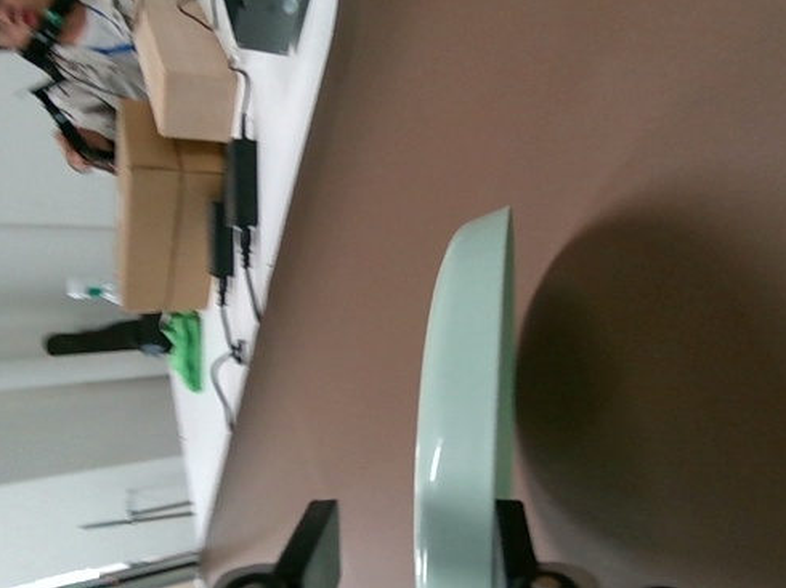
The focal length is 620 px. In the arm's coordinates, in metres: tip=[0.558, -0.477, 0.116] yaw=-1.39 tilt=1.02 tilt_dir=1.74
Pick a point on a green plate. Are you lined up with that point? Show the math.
Green plate: at (465, 391)
Spot straight below the gripper: (433, 528)
Error right in the picture ≈ -0.003 m
Error up in the picture ≈ 0.035 m
Picture right, in the arm's axes = (cos(yaw), sin(yaw)) = (cos(-1.39), sin(-1.39)) = (0.180, -0.984)
Picture up, in the arm's axes = (-sin(yaw), cos(yaw)) = (0.984, 0.180)
Move = error right · picture right + error up · picture up = -0.003 · (0.180, -0.984) + 0.035 · (0.984, 0.180) = (0.034, 0.009) m
Target = tip + move = (0.558, -0.477) + (0.034, 0.009) = (0.592, -0.468) m
Length of the move = √(0.034² + 0.009²) = 0.035 m
Lined up (within 0.02 m)? 0.035 ≥ 0.02, so no
